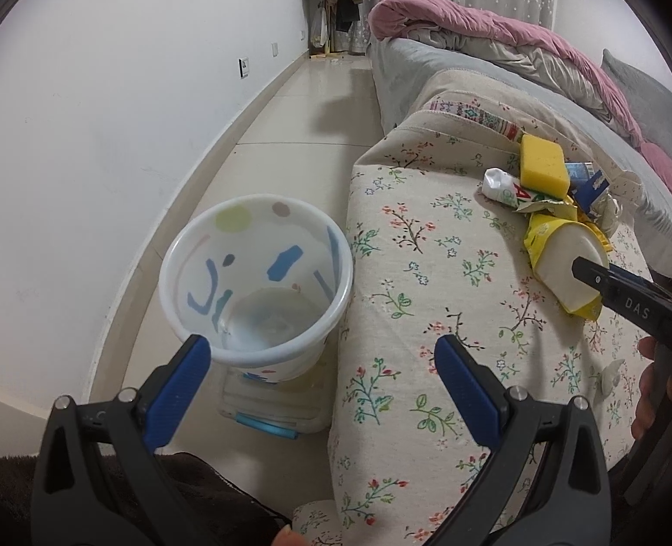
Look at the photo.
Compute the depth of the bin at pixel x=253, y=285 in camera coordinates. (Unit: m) That's 0.399 meters.
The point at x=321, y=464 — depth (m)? I'd estimate 0.382 meters.
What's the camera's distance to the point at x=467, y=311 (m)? It's 0.201 meters away.
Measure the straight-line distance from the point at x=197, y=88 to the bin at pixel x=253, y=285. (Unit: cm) They're about 67.2 centimeters apart.
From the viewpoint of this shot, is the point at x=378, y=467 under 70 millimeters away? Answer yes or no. no
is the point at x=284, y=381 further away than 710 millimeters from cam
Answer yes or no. no
